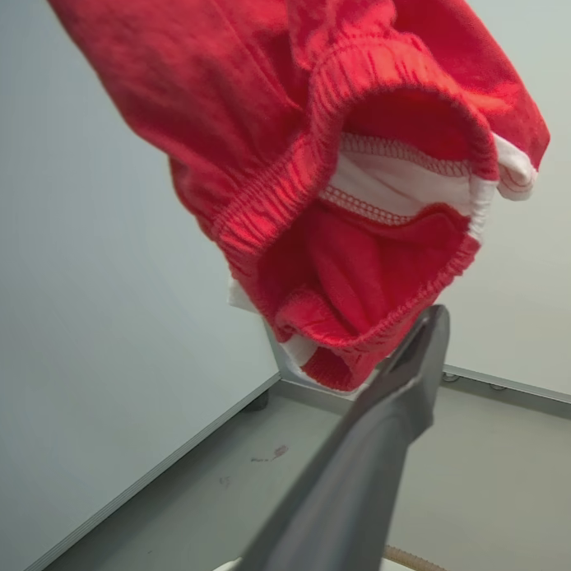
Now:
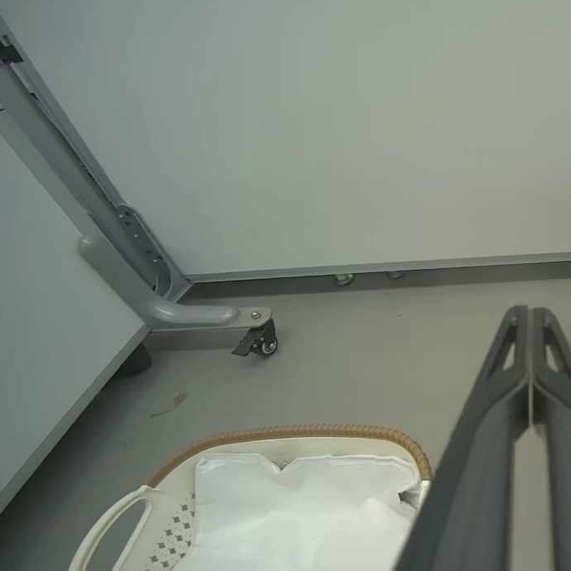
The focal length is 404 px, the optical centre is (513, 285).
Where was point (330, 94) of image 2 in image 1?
[503, 230]
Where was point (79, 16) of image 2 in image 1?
hidden
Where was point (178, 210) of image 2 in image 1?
hidden
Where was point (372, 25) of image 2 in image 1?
[558, 187]
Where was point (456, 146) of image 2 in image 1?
out of view
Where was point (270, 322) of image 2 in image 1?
hidden
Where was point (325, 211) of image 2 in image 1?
[460, 318]
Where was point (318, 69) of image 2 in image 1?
[500, 209]
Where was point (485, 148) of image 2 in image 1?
out of view
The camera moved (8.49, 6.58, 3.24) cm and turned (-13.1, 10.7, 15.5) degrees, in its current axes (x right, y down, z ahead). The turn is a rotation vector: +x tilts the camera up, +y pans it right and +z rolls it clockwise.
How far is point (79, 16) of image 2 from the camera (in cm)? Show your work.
Same point in image 1: hidden, so can't triangulate
Depth by eye ~ 48.8 cm
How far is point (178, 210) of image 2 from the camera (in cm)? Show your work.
Same point in image 1: hidden, so can't triangulate
Depth by eye ~ 68.1 cm
